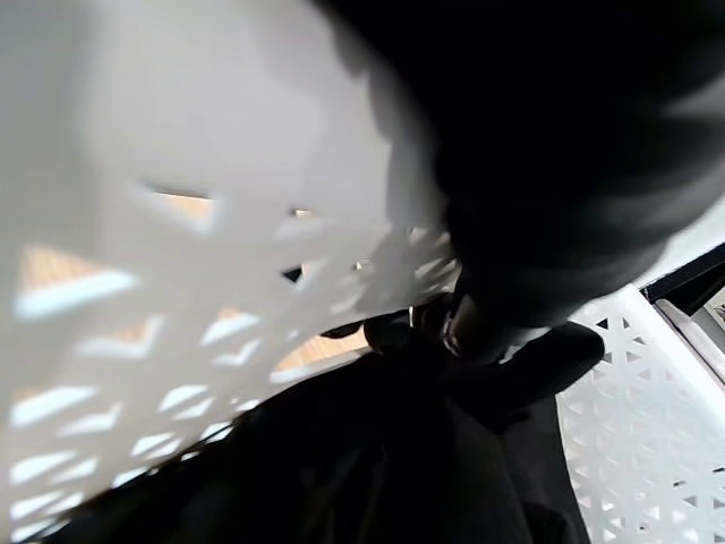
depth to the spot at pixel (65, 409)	6.3 cm
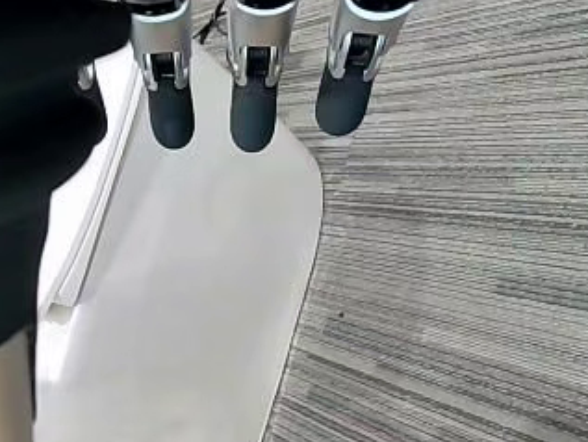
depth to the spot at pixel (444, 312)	69.4 cm
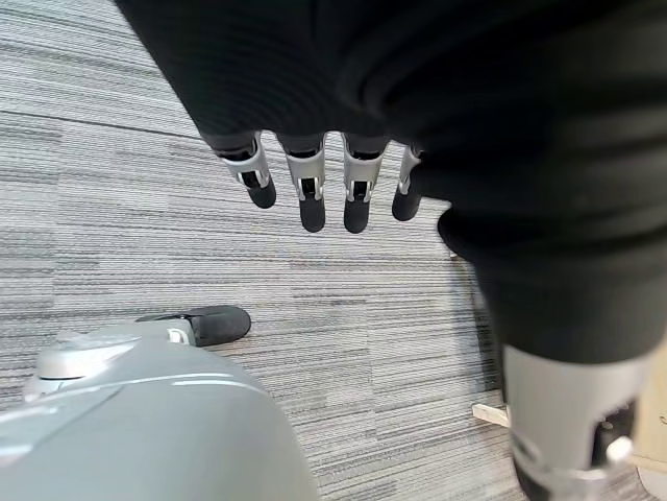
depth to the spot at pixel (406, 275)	70.7 cm
